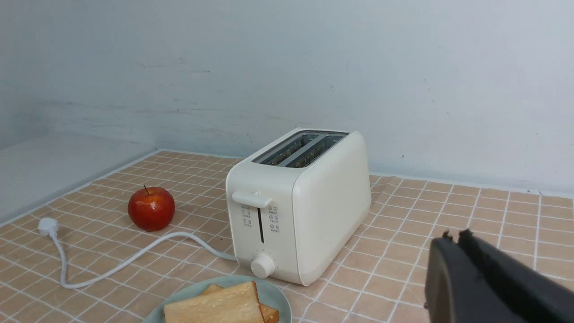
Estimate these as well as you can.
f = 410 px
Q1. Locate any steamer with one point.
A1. Not visible

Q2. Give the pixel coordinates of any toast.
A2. 215,307

